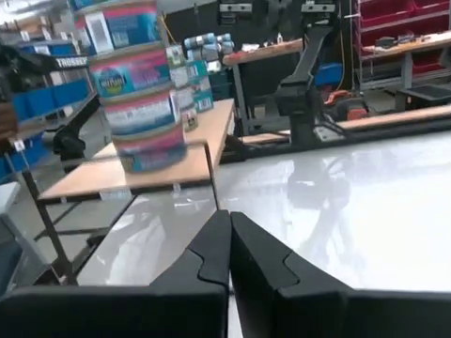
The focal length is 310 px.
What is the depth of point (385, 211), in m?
0.425
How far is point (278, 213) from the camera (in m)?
0.483
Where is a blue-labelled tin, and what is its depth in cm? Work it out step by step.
Location: (130, 70)
Opposite edges: (94, 80), (167, 61)
Apparent size = √((167 − 94)² + (80 − 61)²) = 75 px
Actual size ≈ 7.5 cm
Depth = focal length × actual size / apparent size = 310 × 7.5 / 75 = 31.0 cm
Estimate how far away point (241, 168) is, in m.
0.690
